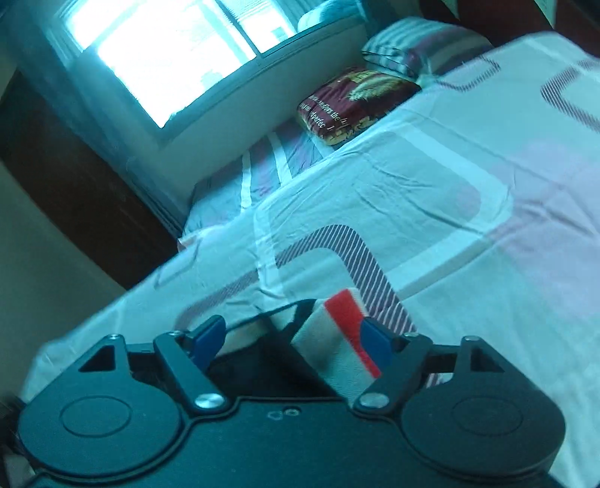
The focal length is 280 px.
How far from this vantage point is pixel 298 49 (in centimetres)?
137.3

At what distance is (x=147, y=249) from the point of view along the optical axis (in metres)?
2.03

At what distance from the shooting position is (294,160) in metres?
1.19

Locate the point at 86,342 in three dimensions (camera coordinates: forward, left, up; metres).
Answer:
(0.489, 0.477, -0.197)

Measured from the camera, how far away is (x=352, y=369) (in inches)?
6.27

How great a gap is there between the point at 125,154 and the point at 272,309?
1.77 metres

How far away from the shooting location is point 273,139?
157.4 cm

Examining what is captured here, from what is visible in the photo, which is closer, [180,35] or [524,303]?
[524,303]

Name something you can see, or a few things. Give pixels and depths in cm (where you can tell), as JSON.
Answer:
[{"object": "striped pillow", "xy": [412, 49], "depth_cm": 89.0}, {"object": "bright window", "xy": [168, 49]}, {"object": "maroon printed pillow", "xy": [356, 101], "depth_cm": 98.7}]

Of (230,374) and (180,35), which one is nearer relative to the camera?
(230,374)

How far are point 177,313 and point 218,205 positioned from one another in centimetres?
105.0

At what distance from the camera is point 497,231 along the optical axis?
0.574ft

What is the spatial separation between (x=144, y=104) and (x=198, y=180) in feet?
2.26

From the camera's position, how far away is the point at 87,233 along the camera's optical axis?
184.1 centimetres

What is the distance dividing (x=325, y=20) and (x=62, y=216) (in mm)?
2465

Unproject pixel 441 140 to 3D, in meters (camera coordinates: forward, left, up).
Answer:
(0.273, -0.170, 0.134)

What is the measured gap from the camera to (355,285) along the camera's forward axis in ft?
0.75

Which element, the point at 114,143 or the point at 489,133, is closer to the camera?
the point at 489,133
